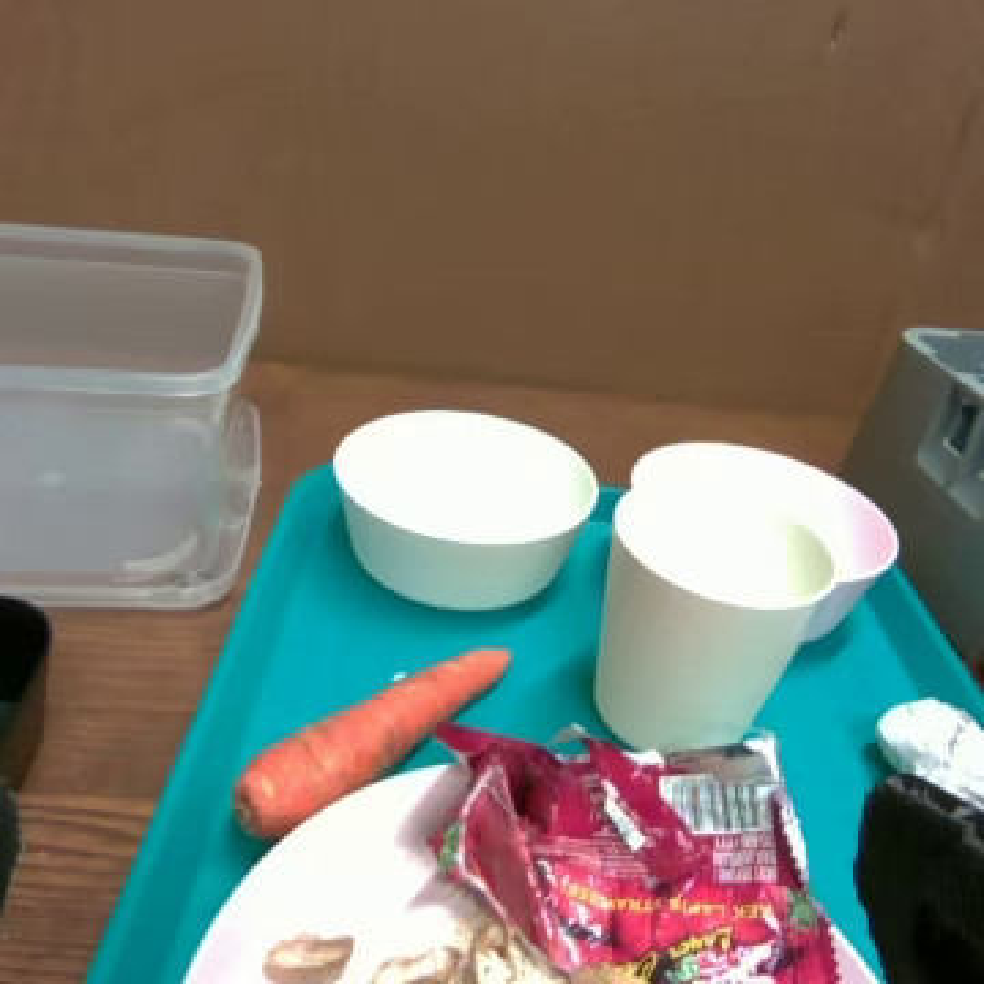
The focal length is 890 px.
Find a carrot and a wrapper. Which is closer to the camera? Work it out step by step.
Carrot: pixel (378, 739), depth ≈ 28.9 cm
Wrapper: pixel (640, 848), depth ≈ 25.8 cm
Comparison: 25.8 < 28.9
Closer to the camera: wrapper
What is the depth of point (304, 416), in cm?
54.2
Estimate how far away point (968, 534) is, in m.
0.415
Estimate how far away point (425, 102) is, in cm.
53.3
